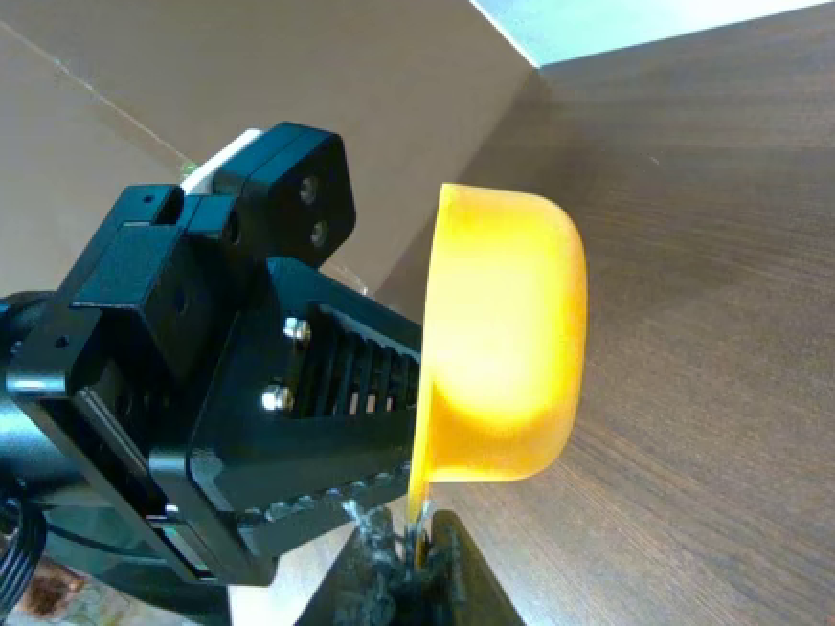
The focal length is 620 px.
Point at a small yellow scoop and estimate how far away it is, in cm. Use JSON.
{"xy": [508, 267], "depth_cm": 10.8}
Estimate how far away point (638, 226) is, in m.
0.533
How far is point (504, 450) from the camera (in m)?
0.109
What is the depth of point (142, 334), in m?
0.130
